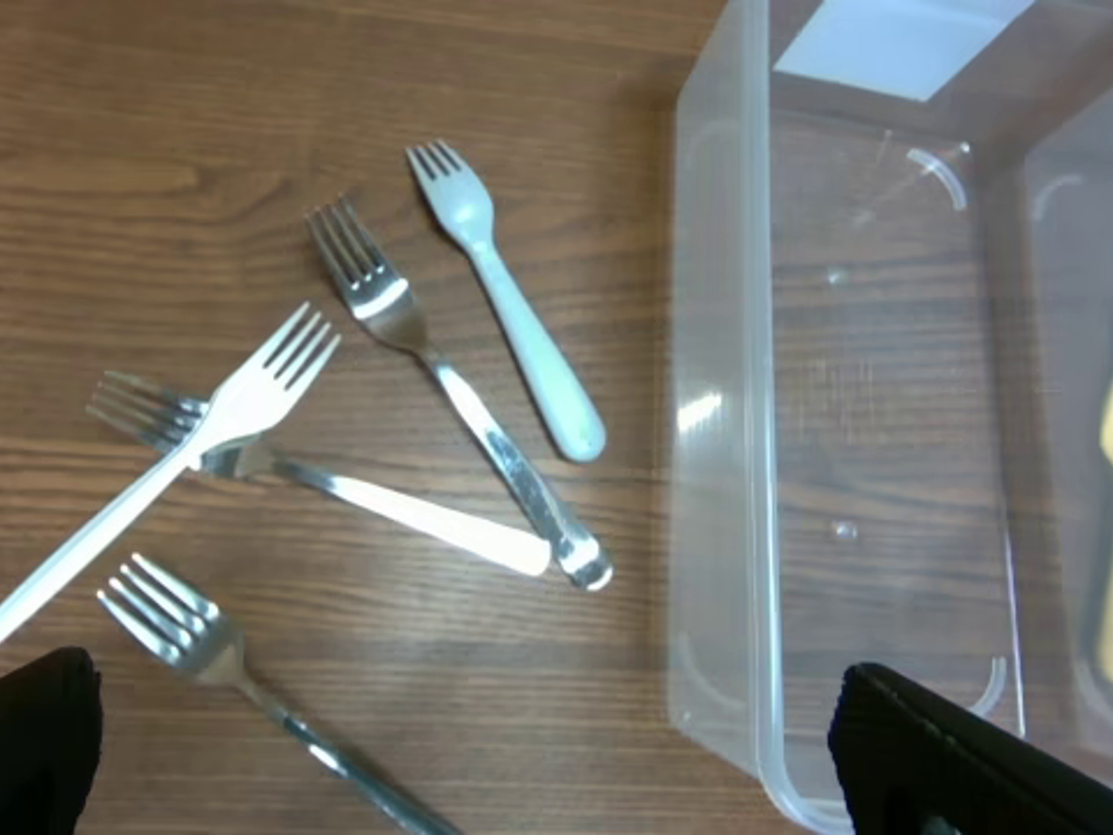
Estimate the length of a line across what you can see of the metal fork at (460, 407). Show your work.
True span ≈ 19.8 cm
Opposite edges: (316, 212), (595, 588)
Apparent span = √((595 - 316)² + (588 - 212)²) = 468 px
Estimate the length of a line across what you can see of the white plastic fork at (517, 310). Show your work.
True span ≈ 15.7 cm
Opposite edges: (429, 144), (594, 455)
Apparent span = √((594 - 429)² + (455 - 144)²) = 352 px
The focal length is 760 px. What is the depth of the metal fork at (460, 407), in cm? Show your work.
Distance from the camera = focal length × true span / apparent span = 760 × 19.8 / 468 = 32.2 cm
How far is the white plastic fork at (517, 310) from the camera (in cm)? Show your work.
Distance from the camera = focal length × true span / apparent span = 760 × 15.7 / 352 = 33.9 cm
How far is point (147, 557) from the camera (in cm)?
28.5
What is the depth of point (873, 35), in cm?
32.3
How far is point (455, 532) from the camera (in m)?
0.304
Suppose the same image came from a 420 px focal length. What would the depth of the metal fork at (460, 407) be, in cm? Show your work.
Distance from the camera = focal length × true span / apparent span = 420 × 19.8 / 468 = 17.8 cm
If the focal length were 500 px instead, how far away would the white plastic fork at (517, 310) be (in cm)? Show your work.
Distance from the camera = focal length × true span / apparent span = 500 × 15.7 / 352 = 22.3 cm
